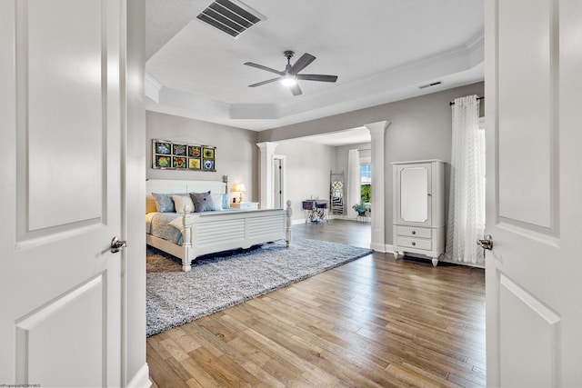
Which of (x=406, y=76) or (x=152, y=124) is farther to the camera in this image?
(x=152, y=124)

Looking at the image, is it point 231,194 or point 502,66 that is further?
point 231,194

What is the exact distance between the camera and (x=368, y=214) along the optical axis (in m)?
8.92

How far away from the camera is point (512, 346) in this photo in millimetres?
932

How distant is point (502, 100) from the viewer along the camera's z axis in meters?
1.01

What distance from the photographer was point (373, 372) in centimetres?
166

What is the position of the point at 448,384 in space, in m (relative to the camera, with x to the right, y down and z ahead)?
(0.91, 1.10, 1.55)

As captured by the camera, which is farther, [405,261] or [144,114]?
[405,261]

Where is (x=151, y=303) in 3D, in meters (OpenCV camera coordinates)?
(-1.34, 1.05, 2.58)

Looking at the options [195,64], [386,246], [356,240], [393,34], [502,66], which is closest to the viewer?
[502,66]

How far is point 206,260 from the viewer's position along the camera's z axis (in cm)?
412

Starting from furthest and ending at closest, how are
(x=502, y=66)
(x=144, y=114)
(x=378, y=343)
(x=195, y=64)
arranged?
(x=195, y=64), (x=378, y=343), (x=144, y=114), (x=502, y=66)

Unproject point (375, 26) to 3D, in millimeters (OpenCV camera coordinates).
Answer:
(938, -1867, 3000)

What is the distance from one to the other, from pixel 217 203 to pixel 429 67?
13.8 feet

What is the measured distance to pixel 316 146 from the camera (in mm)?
9211

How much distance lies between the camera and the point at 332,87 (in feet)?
15.9

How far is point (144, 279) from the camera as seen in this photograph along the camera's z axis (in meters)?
1.55

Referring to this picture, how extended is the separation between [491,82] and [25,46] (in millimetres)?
1542

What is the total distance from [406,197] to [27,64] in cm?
438

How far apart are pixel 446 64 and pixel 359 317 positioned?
346cm

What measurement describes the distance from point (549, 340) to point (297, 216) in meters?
7.81

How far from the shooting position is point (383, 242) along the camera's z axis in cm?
478

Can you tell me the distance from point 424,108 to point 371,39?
5.56 feet
